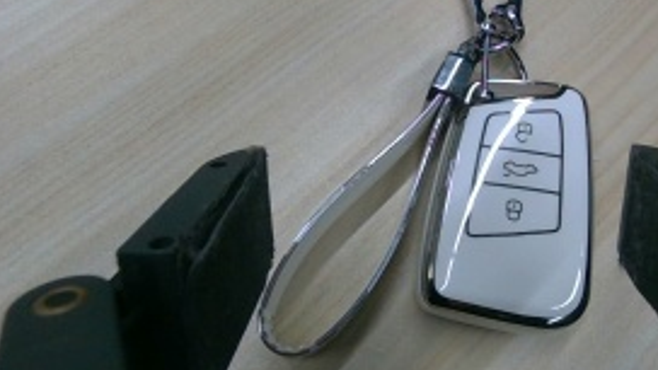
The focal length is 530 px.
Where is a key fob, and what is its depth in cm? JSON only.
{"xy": [506, 223], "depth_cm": 12.6}
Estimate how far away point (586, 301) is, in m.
0.121
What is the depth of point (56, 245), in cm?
12.7
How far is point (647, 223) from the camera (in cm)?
8.7
